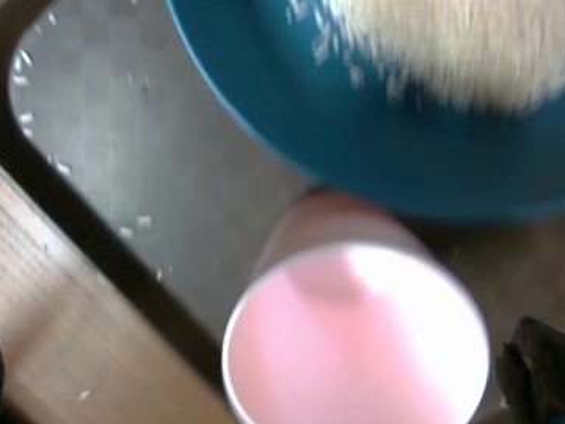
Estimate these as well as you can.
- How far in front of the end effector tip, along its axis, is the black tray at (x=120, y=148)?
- Approximately 13.7 centimeters.
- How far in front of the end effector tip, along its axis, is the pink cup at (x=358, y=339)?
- Approximately 7.9 centimeters.
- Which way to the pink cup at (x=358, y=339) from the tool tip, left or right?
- Right.
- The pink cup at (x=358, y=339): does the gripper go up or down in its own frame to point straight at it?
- Down.
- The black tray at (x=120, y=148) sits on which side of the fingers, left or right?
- Left.
